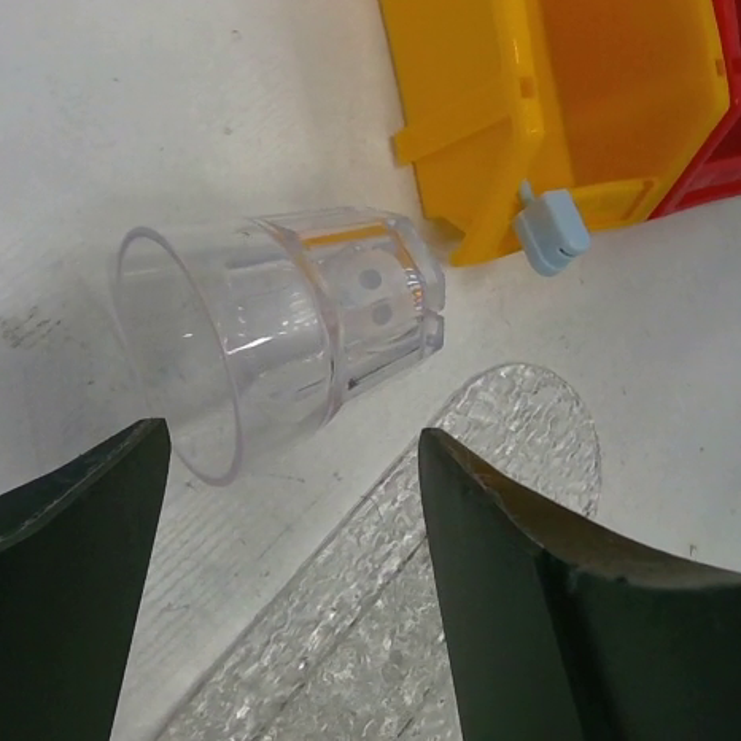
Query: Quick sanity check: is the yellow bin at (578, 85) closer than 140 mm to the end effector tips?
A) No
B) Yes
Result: A)
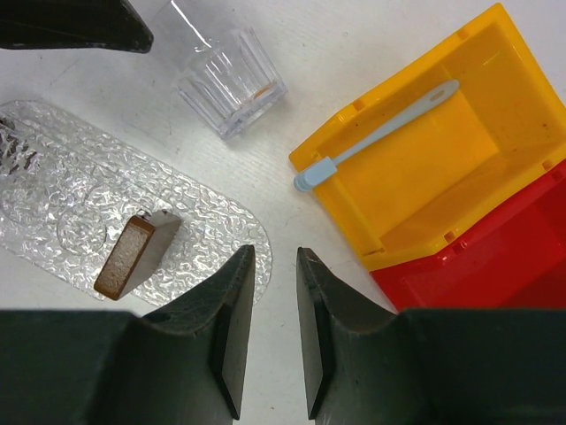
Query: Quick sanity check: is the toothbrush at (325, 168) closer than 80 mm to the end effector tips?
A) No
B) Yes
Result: A)
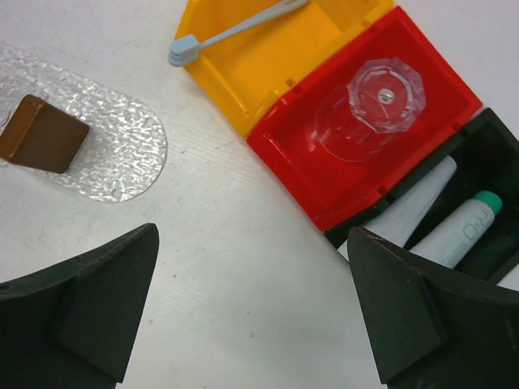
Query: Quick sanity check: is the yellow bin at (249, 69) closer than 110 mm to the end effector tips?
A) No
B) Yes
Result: A)
